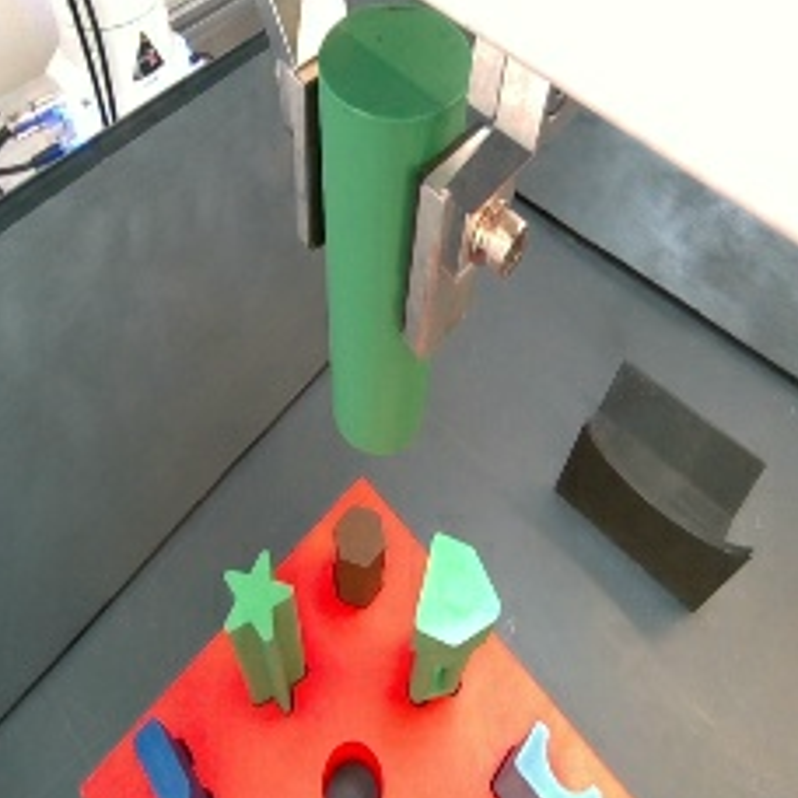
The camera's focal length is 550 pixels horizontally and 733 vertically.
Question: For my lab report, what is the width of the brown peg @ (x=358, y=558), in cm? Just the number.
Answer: 2.7

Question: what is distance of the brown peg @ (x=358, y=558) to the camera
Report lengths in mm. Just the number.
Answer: 329

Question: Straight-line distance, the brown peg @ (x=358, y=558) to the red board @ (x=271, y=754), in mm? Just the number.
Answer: 102

